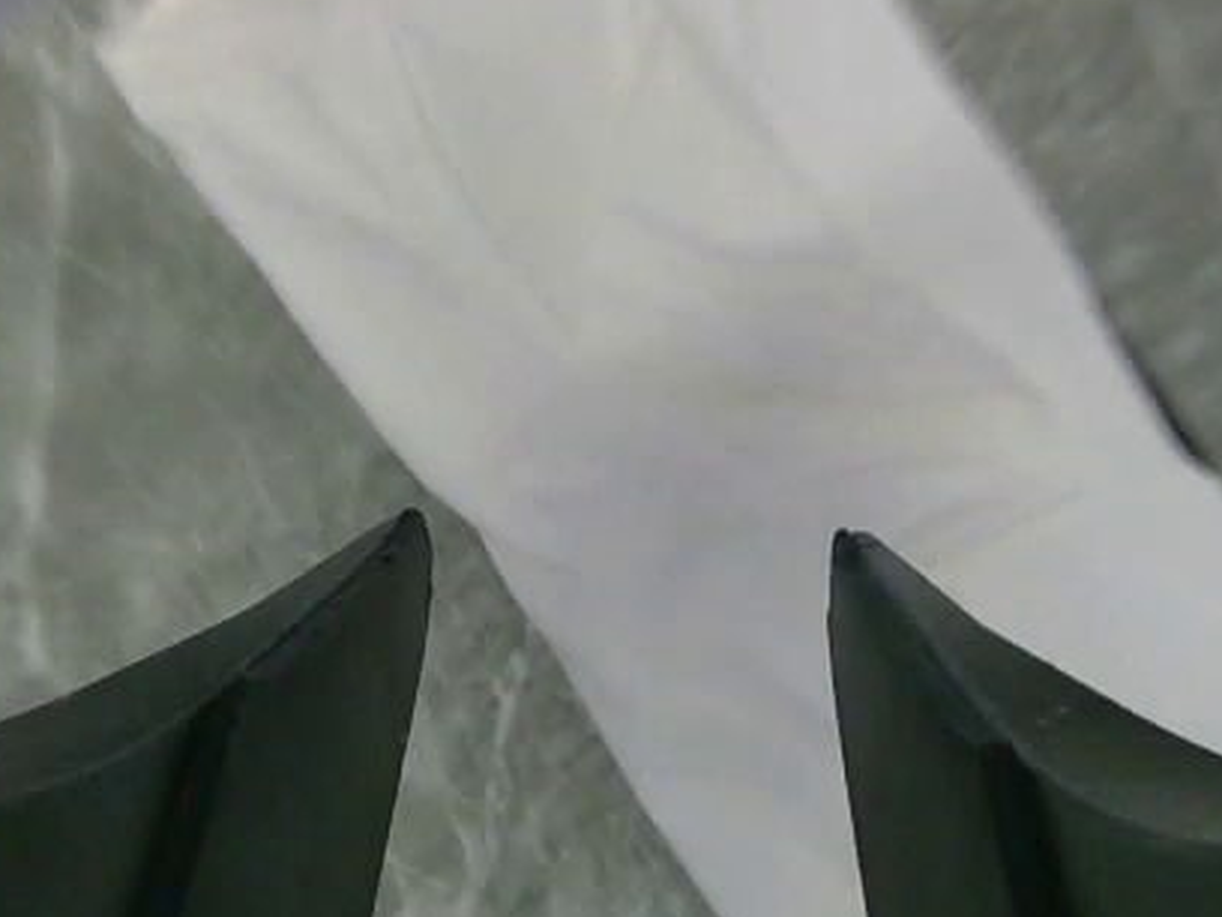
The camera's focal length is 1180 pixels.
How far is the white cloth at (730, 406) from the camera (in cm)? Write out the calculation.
True size ≈ 20.7 cm
Opposite edges: (495, 559), (1038, 207)
Size in pixels = sqrt((1038 - 495)^2 + (559 - 207)^2) = 647 px
Depth = focal length * true size / size in pixels = 1180 * 20.7 / 647 = 37.8 cm
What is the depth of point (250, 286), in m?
0.340
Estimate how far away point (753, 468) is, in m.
0.357
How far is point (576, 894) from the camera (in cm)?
33.4
